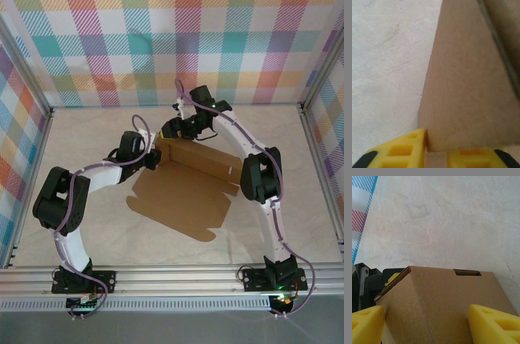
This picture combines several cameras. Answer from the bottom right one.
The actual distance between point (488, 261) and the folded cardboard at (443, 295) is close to 0.14 m.
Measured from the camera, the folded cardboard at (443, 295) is 0.10 m away.
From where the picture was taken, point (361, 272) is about 0.16 m away.
